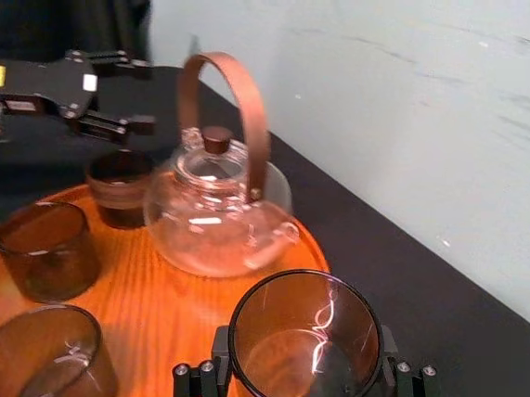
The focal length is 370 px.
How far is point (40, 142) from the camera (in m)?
0.51
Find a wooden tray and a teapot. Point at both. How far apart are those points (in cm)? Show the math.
Wooden tray: pixel (159, 313), depth ≈ 31.1 cm
Teapot: pixel (218, 201), depth ≈ 30.9 cm
Gap in the image plane ≈ 10.8 cm
Depth gap = 31.1 − 30.9 = 0.2 cm
Distance = √(gap in the image plane² + depth gap²) = √(10.8² + 0.2²) = 10.8 cm
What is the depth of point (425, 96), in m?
0.38
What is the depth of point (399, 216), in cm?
45.3
